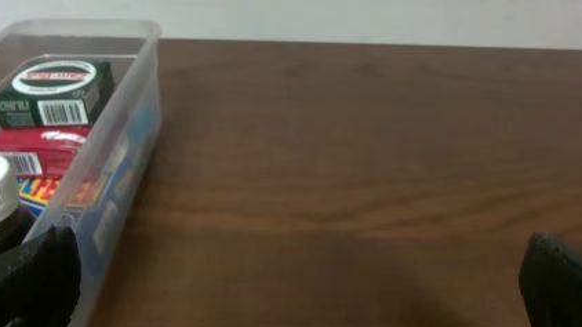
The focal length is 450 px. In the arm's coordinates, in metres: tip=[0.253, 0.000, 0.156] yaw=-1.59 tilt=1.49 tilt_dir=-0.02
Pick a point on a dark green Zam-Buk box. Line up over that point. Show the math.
Dark green Zam-Buk box: at (57, 93)
Where the gripper would land: below the image
Gap right in the image ≈ -0.168 m
Gap up in the image ≈ 0.203 m
Image right, in the arm's axes = (cos(yaw), sin(yaw)) = (cos(-1.59), sin(-1.59)) = (-0.019, -1.000)
Image up, in the arm's axes = (-sin(yaw), cos(yaw)) = (1.000, -0.019)
Move = gap right × image right + gap up × image up = -0.168 × (-0.019, -1.000) + 0.203 × (1.000, -0.019) = (0.206, 0.164) m
Goal = tip + move = (0.253, 0.000) + (0.206, 0.164) = (0.459, 0.164) m
Length of the move = √(0.206² + 0.164²) = 0.263 m
Lined up already (within 0.02 m)? 0.263 ≥ 0.02, so no
